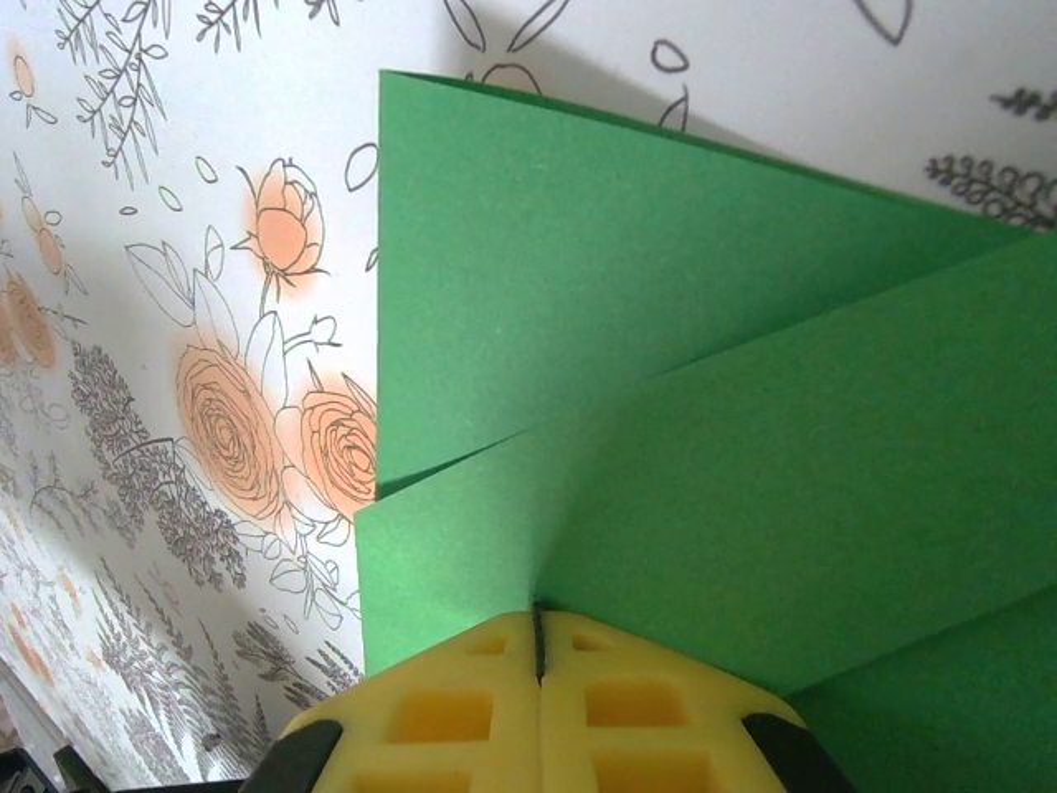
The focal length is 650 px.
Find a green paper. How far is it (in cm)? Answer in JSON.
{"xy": [790, 508], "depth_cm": 6.3}
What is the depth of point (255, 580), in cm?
15.2
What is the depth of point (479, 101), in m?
0.068
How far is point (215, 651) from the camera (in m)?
0.187
